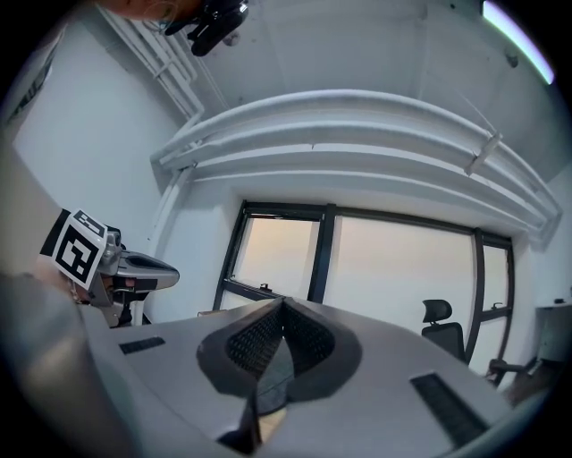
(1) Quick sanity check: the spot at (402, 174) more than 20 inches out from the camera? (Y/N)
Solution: Y
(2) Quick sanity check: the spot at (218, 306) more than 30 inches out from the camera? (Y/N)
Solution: Y
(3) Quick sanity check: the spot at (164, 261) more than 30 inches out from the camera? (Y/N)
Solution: Y
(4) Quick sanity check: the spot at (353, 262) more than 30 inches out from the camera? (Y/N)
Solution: Y
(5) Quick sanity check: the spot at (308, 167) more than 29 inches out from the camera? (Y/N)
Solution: Y
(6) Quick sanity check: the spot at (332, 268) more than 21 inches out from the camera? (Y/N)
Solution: Y
